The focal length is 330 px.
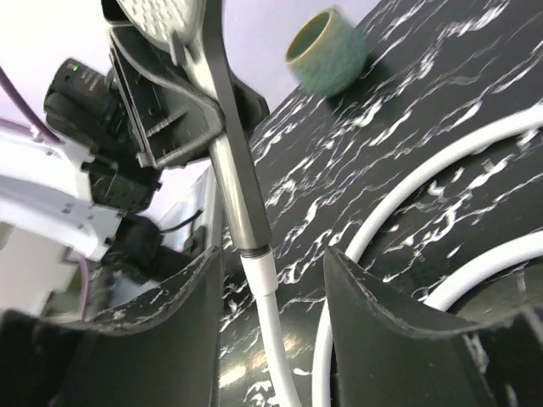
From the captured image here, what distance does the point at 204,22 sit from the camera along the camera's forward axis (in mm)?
171

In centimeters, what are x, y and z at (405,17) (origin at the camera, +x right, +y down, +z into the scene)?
(18.1, -26.3, 45.6)

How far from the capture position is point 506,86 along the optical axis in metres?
0.280

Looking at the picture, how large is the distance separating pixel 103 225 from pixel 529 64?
49.8 cm

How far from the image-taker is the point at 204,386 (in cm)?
10.6

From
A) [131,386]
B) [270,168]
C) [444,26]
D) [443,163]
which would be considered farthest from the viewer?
[270,168]

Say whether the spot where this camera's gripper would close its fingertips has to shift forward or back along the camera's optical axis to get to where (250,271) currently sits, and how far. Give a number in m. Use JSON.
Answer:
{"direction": "forward", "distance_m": 0.078}

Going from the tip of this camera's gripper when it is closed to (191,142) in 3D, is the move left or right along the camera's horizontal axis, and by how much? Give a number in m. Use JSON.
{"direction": "left", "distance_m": 0.049}

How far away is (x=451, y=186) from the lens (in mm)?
274

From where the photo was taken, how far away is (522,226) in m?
0.219

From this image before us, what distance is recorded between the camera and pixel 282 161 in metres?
0.521

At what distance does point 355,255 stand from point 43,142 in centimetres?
32.7

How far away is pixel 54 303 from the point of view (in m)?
2.085

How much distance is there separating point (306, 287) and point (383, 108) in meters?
0.227

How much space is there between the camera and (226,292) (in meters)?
0.459

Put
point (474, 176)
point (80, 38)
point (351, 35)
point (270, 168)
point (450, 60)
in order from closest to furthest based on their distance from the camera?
point (474, 176)
point (450, 60)
point (351, 35)
point (270, 168)
point (80, 38)

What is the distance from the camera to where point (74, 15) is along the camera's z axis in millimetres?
561

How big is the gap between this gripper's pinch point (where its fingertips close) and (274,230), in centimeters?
29.4

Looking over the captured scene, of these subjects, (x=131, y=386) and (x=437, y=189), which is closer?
(x=131, y=386)

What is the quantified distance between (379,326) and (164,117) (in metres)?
0.213

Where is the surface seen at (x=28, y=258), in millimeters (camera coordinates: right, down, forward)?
(-1559, 323, 2078)

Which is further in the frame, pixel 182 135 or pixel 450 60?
pixel 450 60

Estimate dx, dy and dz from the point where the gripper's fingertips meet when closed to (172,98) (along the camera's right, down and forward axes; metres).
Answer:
(-0.066, -0.091, 0.069)

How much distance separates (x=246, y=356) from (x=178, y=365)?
0.307m

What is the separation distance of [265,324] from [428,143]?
0.738 feet

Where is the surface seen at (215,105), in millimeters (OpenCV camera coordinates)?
(-33, -57, 186)
